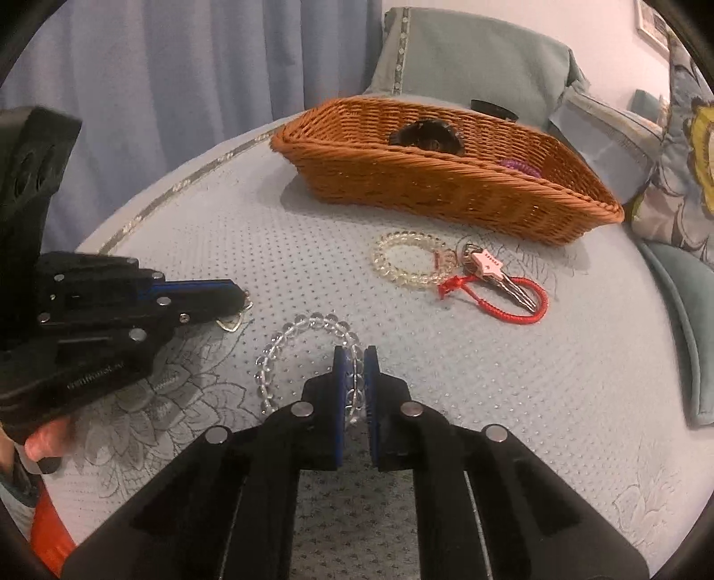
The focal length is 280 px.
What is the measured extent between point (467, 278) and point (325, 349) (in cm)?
9.3

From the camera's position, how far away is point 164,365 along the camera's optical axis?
0.12m

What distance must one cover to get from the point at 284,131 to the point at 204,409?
0.19 m

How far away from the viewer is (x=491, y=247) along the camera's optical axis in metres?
0.18

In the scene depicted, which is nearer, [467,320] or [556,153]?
[467,320]

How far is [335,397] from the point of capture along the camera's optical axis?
85mm

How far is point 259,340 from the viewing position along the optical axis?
0.447 feet

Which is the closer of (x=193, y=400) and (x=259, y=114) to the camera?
(x=193, y=400)

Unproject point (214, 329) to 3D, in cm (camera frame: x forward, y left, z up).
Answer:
(14.0, 8.0, -2.2)

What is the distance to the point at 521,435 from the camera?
0.10 meters

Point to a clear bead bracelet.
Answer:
(286,351)

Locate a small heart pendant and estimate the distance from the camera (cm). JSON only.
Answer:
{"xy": [233, 322], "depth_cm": 14.3}

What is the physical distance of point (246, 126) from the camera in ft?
1.91

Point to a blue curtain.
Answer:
(178,68)

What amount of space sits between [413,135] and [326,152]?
0.334ft

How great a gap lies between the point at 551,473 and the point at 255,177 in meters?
0.32

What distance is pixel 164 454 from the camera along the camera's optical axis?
3.64 inches

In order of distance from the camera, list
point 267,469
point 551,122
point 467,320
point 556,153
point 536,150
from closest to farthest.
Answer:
point 267,469, point 467,320, point 556,153, point 536,150, point 551,122

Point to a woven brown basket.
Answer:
(446, 183)

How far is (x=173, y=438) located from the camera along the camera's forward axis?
0.10 m

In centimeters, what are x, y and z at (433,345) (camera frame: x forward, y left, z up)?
(13.3, -4.0, -2.8)

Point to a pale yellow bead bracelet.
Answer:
(413, 263)
